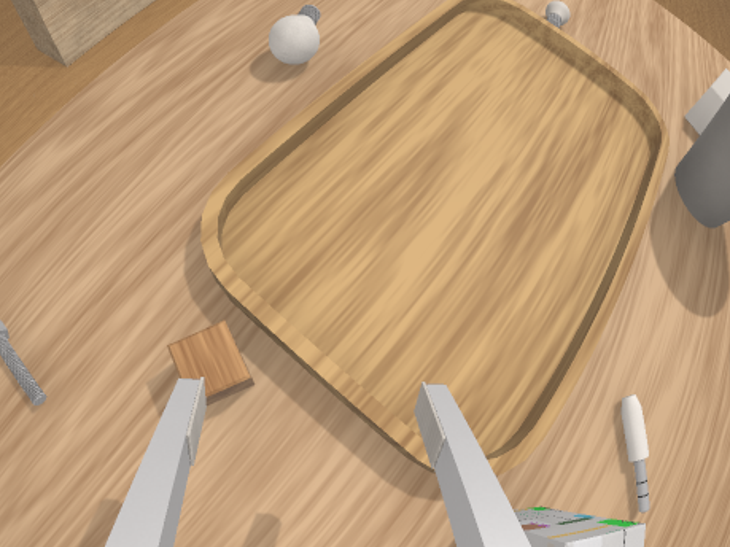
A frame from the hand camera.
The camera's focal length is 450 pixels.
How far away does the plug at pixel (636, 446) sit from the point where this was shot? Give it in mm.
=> Roughly 193 millimeters
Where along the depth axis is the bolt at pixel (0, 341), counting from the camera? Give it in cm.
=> Roughly 16.1 centimeters
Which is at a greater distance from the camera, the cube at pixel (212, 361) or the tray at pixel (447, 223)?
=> The tray
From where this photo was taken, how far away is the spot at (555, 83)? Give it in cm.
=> Roughly 28.5 centimeters
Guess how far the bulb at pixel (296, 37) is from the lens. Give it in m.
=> Roughly 0.231 meters
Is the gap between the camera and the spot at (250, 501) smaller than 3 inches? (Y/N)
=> N
